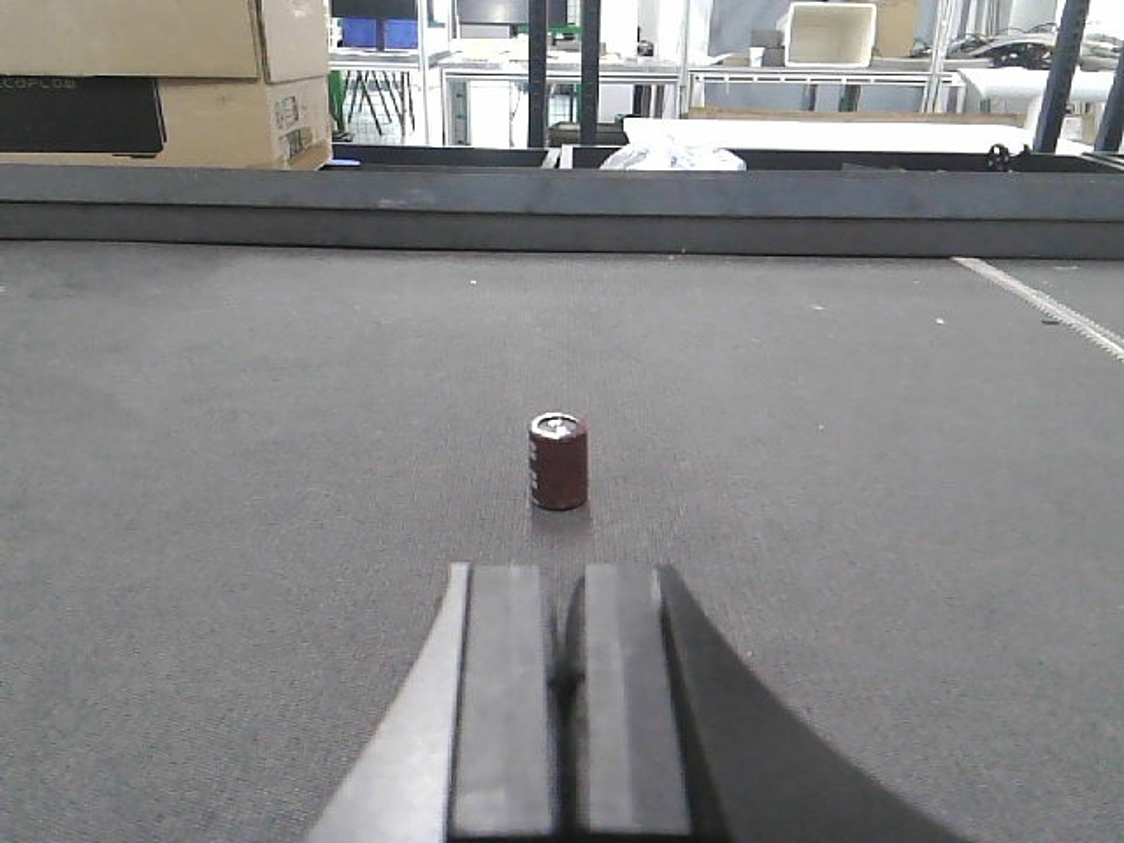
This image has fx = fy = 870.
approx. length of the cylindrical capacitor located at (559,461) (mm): 48
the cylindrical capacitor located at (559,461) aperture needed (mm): 29
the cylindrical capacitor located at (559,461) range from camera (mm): 419
